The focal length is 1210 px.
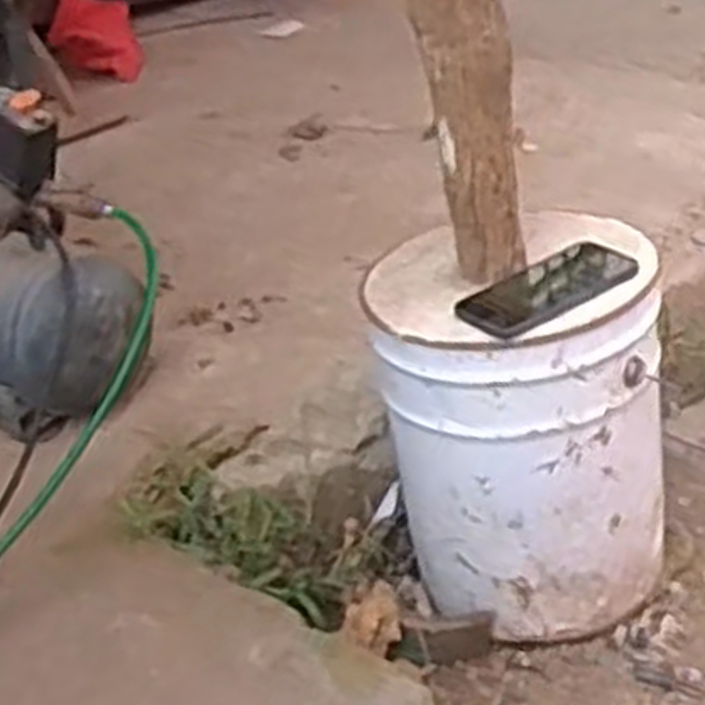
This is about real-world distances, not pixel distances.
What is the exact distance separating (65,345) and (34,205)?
0.142 m

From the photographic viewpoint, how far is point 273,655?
111.8 cm

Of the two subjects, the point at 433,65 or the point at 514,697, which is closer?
the point at 433,65

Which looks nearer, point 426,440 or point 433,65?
point 433,65

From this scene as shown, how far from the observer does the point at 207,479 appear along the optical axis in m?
1.325

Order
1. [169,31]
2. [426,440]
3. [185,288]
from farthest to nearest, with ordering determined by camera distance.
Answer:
[169,31]
[185,288]
[426,440]

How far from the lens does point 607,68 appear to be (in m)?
2.285

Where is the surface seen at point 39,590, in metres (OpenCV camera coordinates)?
(-0.286, 0.222, 1.176)

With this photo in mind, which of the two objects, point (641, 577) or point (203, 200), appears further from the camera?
point (203, 200)

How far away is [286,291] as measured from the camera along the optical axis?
164.7 centimetres

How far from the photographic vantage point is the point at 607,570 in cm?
120.6

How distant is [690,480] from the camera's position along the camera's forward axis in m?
1.465

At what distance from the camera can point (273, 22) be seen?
9.068 feet

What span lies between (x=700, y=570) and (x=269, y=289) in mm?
682

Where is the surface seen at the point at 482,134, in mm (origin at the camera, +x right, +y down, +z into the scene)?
(116, -194, 1079)

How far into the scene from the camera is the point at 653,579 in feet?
4.152

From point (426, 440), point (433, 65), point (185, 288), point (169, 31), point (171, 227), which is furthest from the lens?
point (169, 31)

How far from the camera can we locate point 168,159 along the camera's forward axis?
6.786 feet

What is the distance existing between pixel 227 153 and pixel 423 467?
1.029 metres

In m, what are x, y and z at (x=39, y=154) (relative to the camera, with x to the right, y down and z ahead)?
(-0.298, -0.191, 1.239)

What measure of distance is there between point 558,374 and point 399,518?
37.0cm

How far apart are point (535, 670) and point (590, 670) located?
2.26 inches

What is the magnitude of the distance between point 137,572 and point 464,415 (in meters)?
0.354
